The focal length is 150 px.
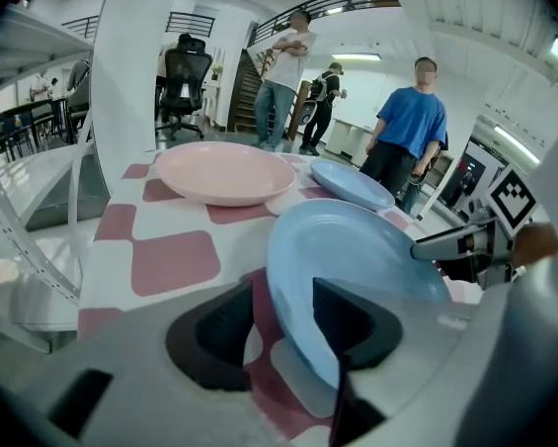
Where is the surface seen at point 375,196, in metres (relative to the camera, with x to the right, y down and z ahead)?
(0.289, -0.076, 0.393)

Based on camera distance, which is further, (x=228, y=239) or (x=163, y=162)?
(x=163, y=162)

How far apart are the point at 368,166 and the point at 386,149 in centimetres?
19.8

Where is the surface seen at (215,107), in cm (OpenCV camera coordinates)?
(-115.2, -206.5, 208.5)

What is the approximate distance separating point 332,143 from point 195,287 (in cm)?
360.7

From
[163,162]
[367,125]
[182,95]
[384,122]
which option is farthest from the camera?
[367,125]

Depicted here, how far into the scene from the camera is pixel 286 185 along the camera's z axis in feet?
0.814

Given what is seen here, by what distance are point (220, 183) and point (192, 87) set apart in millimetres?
1872

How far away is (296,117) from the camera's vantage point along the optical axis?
256.1 centimetres

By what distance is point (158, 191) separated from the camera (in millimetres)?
186

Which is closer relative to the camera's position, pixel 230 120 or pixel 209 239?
pixel 209 239

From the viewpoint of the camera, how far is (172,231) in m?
0.150

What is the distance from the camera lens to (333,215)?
214 millimetres

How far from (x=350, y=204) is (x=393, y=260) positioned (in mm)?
110

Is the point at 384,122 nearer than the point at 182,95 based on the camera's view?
Yes

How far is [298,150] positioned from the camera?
7.657ft

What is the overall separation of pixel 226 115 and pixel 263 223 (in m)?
2.610

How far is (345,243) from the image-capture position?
0.166 m

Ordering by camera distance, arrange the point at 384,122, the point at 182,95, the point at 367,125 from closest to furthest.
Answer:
1. the point at 384,122
2. the point at 182,95
3. the point at 367,125

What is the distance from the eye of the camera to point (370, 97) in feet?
7.370

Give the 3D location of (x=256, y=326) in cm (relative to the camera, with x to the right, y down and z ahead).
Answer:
(-1.9, 8.7, 11.2)

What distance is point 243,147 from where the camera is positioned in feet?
1.106

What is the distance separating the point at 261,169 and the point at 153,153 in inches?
10.31
